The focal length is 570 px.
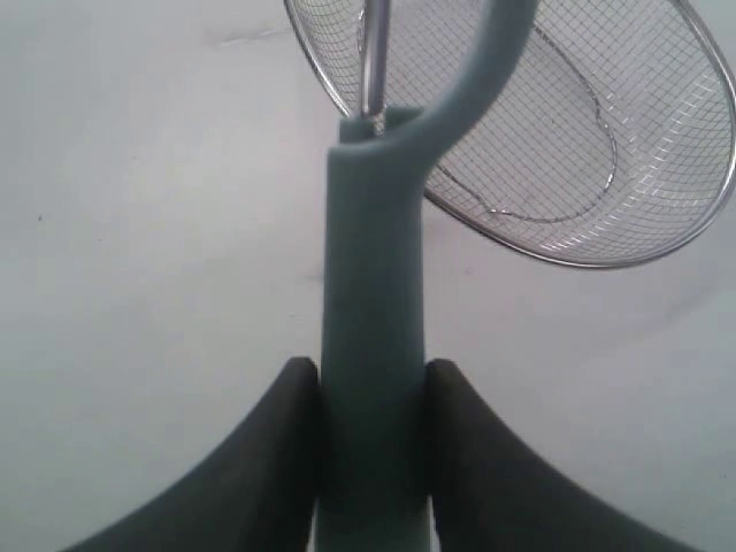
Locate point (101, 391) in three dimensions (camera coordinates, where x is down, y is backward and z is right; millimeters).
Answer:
(77, -317, -147)

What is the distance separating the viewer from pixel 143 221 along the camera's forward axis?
34.9 centimetres

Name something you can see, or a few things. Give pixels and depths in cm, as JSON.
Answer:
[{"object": "basket", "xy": [677, 235], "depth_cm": 29.7}, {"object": "peeler", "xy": [375, 346], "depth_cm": 10.3}]

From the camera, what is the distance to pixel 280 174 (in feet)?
1.191

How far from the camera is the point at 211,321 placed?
13.08 inches

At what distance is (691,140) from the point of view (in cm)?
33.3

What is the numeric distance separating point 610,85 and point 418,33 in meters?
0.134

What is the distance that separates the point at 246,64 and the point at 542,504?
36.9 cm

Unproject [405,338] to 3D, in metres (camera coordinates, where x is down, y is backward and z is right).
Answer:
(0.016, -0.106, 0.007)

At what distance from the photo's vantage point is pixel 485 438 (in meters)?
0.085

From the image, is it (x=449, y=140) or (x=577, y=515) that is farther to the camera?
(x=449, y=140)

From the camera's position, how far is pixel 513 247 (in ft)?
0.891

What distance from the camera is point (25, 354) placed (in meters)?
0.321

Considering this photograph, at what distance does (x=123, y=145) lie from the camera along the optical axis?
36.4 cm

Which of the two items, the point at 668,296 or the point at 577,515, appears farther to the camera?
the point at 668,296

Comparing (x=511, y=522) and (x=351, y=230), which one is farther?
(x=351, y=230)

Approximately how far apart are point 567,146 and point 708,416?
0.183 m

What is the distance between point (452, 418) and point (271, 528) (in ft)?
0.112
